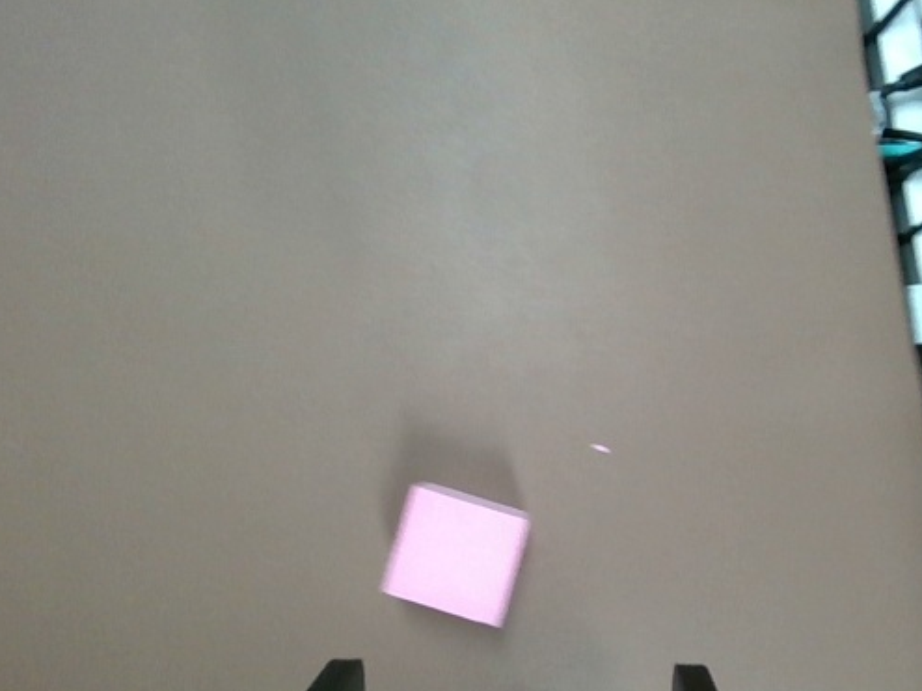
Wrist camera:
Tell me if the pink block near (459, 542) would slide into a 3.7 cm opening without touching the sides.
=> no
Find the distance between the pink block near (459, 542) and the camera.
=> 38.4 cm
